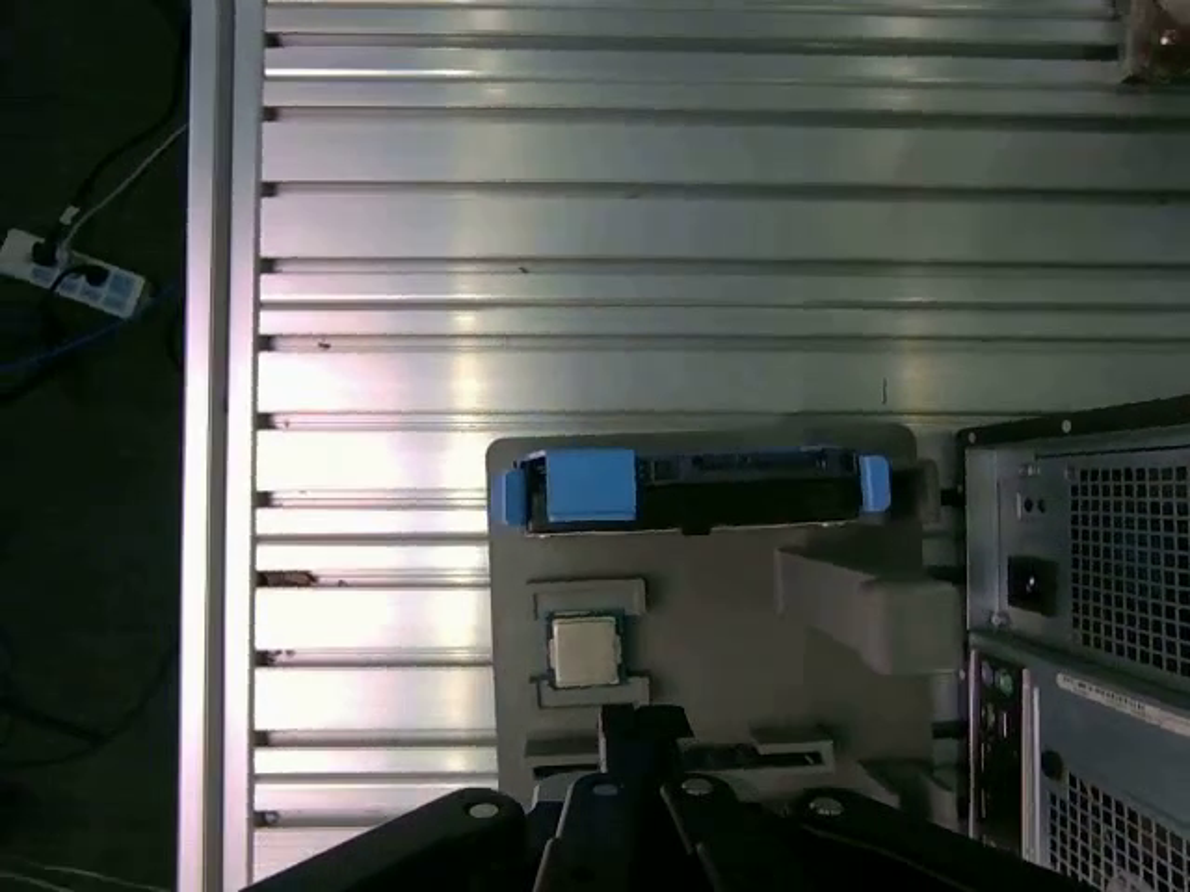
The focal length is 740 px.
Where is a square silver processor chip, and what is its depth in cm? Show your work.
Pixel: (584, 642)
Edges: (549, 651), (620, 651)
Apparent size = 620 − 549 = 71 px
Physical size ≈ 3.4 cm
Distance from the camera = focal length × physical size / apparent size = 740 × 3.4 / 71 = 35.4 cm
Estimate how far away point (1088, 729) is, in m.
0.279
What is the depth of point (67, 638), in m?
1.179
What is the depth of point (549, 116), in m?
0.383
